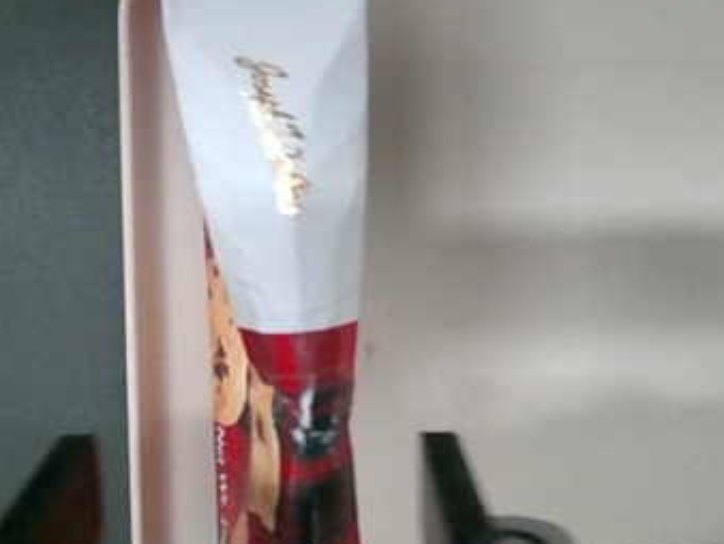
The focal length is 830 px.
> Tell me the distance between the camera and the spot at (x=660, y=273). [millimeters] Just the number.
253
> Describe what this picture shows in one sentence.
A cookie package with gold script on its top lies along the left side of a pale tray or bin, with dark gripper fingers visible at the bottom of the view.
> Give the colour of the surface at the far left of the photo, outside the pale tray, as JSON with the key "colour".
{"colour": "dark grey"}
